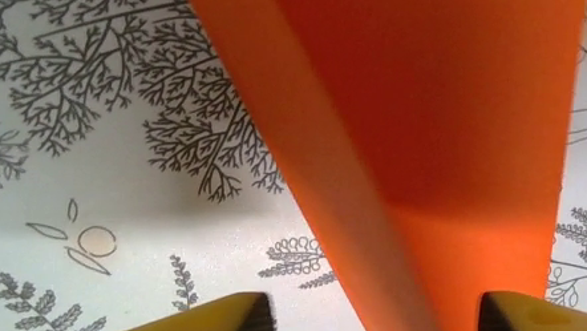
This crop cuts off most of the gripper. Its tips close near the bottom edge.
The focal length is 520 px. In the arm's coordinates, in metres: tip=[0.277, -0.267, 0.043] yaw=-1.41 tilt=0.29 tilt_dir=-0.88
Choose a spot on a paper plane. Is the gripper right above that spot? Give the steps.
Paper plane: at (441, 72)
Spot straight below the gripper: (348, 250)
Gap right in the image ~ 0.020 m
Gap up in the image ~ 0.039 m
Image right, in the arm's axes = (cos(yaw), sin(yaw)) = (cos(-1.41), sin(-1.41)) = (0.160, -0.987)
Image up, in the arm's axes = (-sin(yaw), cos(yaw)) = (0.987, 0.160)
Move = gap right * image right + gap up * image up = 0.020 * (0.160, -0.987) + 0.039 * (0.987, 0.160) = (0.042, -0.014) m
Target = tip + move = (0.277, -0.267) + (0.042, -0.014) = (0.319, -0.281) m
Distance to move = sqrt(0.042**2 + (-0.014)**2) = 0.044 m
Lined up (within 0.02 m)? 0.044 >= 0.02, so no
